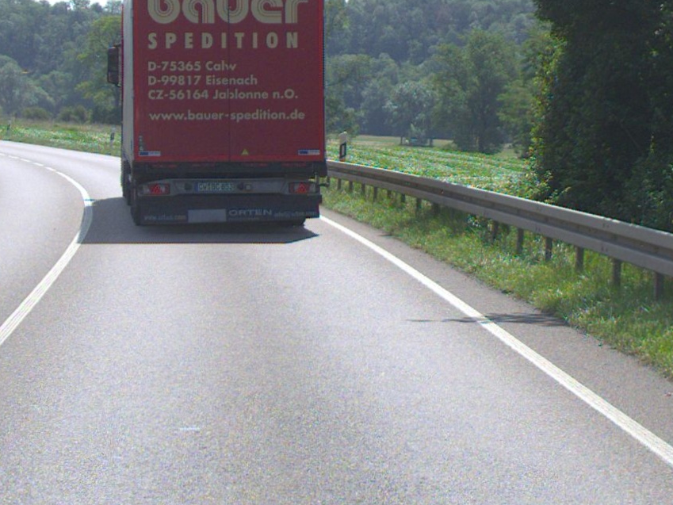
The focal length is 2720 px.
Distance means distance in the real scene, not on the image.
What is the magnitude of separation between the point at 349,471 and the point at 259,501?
1.17 m

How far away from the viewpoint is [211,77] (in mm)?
34610

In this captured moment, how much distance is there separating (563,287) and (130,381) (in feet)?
25.6

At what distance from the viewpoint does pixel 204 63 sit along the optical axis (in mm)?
34619

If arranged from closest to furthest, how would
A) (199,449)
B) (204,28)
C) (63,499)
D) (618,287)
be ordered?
1. (63,499)
2. (199,449)
3. (618,287)
4. (204,28)

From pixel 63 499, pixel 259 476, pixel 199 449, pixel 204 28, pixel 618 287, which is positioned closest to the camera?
pixel 63 499

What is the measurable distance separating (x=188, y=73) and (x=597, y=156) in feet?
20.8

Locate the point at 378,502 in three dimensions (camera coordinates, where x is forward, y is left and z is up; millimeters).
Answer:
(10985, -169, -1000)

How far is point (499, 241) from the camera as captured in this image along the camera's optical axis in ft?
98.8

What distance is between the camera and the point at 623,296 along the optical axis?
21.0m

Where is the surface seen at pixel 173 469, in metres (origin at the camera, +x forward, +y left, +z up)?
(11.75, 0.71, -0.93)

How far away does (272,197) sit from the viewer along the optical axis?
34.9 metres

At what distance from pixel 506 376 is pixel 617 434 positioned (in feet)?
10.6

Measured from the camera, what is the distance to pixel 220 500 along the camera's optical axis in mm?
10901

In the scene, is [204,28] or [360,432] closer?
[360,432]

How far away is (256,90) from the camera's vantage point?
114 ft

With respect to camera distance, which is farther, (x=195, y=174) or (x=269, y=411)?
(x=195, y=174)

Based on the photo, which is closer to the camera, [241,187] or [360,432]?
[360,432]

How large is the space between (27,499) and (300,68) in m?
24.1

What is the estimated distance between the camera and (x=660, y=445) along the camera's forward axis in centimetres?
1291

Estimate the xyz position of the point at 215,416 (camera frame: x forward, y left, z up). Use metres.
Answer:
(14.01, 0.62, -0.84)

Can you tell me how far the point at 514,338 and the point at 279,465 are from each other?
7.28m

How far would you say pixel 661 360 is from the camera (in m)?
17.6
